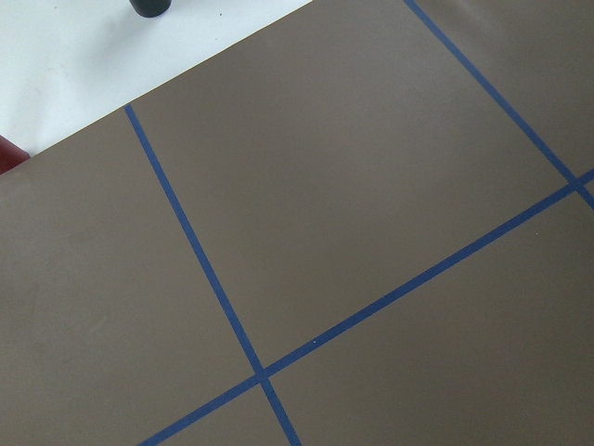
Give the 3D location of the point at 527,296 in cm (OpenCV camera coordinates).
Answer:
(23.8, 7.4, 44.6)

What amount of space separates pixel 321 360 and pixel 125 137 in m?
0.376

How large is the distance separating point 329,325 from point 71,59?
0.643 metres

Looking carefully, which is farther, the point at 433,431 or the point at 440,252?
the point at 440,252

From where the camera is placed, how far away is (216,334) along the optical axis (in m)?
0.474

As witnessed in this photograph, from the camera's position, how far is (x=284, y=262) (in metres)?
0.490

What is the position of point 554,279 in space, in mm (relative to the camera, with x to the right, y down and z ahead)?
(267, 56, 448)

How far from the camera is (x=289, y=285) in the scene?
0.481 metres

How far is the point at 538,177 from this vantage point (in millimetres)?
483

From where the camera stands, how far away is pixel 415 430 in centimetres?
42.2

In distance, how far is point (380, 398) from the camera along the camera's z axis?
0.435 m

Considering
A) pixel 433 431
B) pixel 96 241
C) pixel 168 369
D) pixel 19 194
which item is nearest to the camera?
pixel 433 431

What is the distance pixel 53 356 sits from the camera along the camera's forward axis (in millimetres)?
489

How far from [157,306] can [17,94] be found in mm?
509

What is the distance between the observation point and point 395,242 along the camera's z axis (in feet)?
1.576

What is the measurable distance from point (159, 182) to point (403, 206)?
0.299m

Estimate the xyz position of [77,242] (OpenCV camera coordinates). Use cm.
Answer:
(-27.0, 2.0, 52.9)

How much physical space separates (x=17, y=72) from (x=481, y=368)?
851 mm

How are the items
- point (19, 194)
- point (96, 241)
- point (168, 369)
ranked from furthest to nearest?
point (19, 194), point (96, 241), point (168, 369)

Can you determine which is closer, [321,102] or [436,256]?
[436,256]

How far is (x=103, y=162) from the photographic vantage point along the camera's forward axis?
56.0 centimetres

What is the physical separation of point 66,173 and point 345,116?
0.368m
